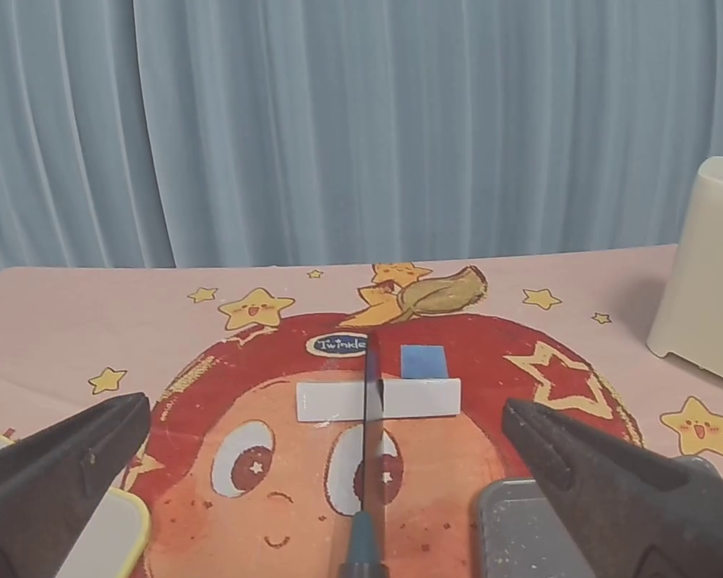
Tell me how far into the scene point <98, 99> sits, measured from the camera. approx. 78.5 centimeters
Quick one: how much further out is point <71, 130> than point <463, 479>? approx. 59.6 centimeters
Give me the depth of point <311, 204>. approx. 95.1 centimeters
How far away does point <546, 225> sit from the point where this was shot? approx. 96.3 centimeters
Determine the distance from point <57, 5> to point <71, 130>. approx. 36.7 centimeters
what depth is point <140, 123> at approx. 82.8 centimeters
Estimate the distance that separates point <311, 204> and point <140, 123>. approx. 51.9 centimeters
